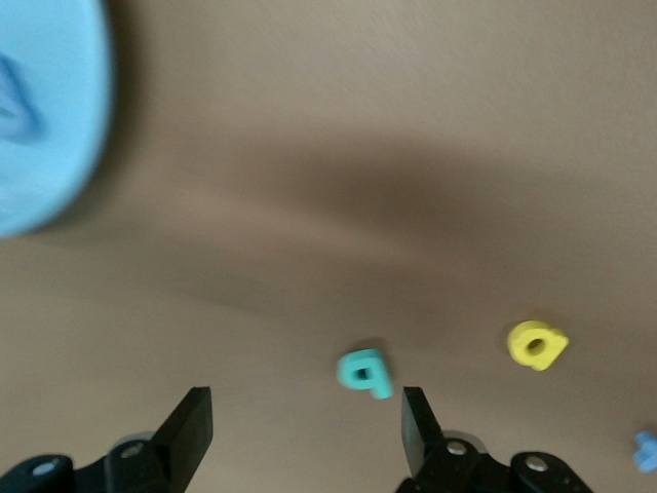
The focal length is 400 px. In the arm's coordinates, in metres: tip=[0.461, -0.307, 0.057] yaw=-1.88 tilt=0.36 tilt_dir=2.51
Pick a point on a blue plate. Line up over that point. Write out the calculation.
Blue plate: at (55, 51)
Where the gripper would land: (326, 312)
Error right in the picture ~ -0.119 m
Error up in the picture ~ 0.135 m
Picture right, in the arm's axes = (cos(yaw), sin(yaw)) = (cos(-1.88), sin(-1.88)) = (-0.304, -0.953)
Picture up, in the arm's axes = (-sin(yaw), cos(yaw)) = (0.953, -0.304)
Move = error right * picture right + error up * picture up = -0.119 * (-0.304, -0.953) + 0.135 * (0.953, -0.304) = (0.165, 0.072) m
New position = tip + move = (0.461, -0.307) + (0.165, 0.072) = (0.626, -0.235) m
Distance to move = sqrt(0.165**2 + 0.072**2) = 0.180 m
Lined up to begin with (within 0.02 m)? 0.180 >= 0.02, so no
